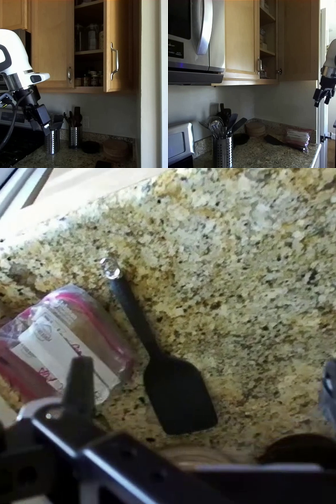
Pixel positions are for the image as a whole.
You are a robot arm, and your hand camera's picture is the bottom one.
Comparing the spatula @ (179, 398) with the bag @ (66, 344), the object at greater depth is the spatula.
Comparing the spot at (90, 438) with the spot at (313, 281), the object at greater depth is the spot at (313, 281).
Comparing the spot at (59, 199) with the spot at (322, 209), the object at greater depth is the spot at (59, 199).
